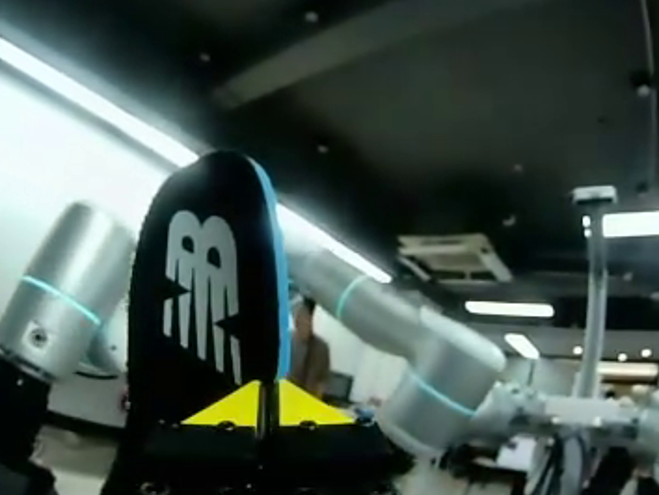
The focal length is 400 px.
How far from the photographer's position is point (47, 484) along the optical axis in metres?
0.258

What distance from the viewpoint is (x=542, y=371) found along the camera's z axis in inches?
210.98

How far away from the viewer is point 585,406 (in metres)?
0.672

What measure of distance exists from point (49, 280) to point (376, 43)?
221.9cm

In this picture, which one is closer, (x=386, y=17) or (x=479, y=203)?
(x=386, y=17)

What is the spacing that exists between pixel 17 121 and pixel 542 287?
18.828ft

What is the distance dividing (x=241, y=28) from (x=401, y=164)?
2017 mm

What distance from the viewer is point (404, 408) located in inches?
19.40

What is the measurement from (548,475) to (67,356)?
84.6 centimetres

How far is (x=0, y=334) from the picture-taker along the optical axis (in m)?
0.262

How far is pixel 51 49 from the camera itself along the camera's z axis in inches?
82.77

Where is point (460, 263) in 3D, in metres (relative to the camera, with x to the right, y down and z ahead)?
(1.417, 0.175, 4.075)

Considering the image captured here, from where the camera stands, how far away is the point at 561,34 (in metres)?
1.845

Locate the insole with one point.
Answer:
(211, 281)

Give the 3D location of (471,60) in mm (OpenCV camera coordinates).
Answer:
(1007, -1240, 2338)

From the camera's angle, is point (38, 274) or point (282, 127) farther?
point (282, 127)

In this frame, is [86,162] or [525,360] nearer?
[86,162]

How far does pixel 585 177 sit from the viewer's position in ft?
9.779
